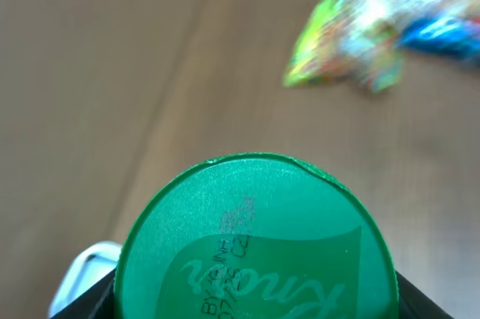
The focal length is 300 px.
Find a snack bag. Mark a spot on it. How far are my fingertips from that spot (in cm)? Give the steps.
Where the fingertips would meet: pixel (245, 275), depth ≈ 9.5 cm
Snack bag: pixel (345, 42), depth ≈ 43.3 cm
Forward = object depth - fingertip depth = 43.3 - 9.5 = 33.8 cm
Right of the fingertips ≈ 14.1 cm
Down from the fingertips ≈ -21.5 cm
Straight-line distance = √(forward² + right² + down²) = √(33.8² + 14.1² + (-21.5)²) = 42.5 cm
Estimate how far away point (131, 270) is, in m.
0.073
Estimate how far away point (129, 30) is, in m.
0.457
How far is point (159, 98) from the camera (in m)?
0.536
